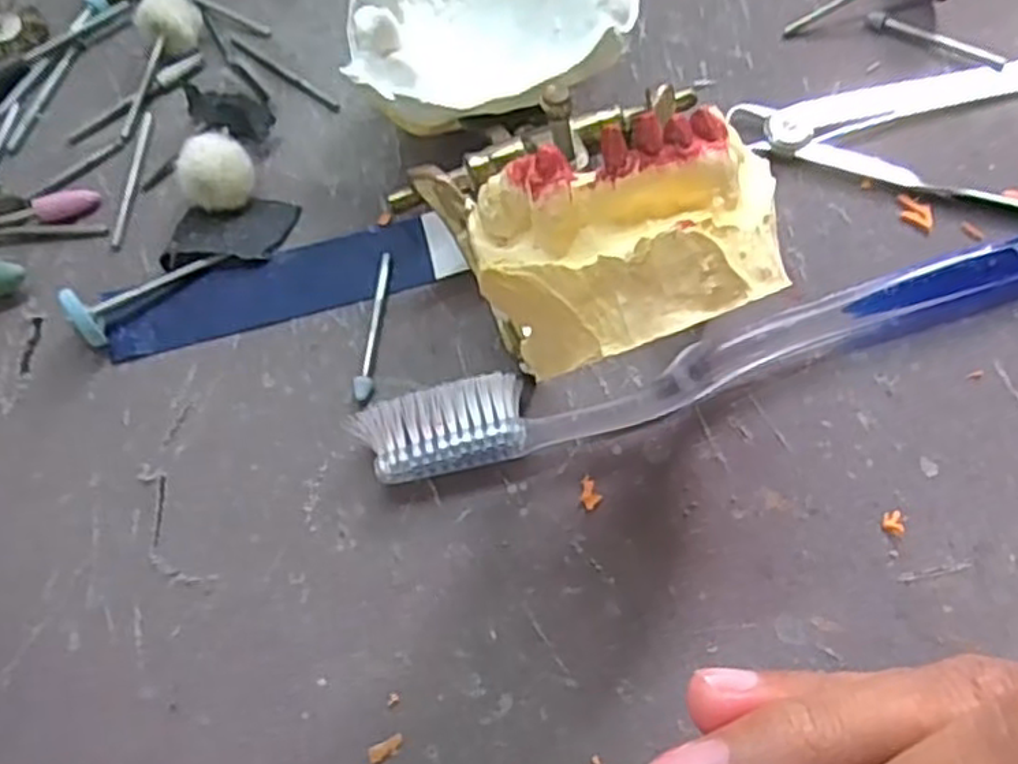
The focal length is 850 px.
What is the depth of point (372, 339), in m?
0.21
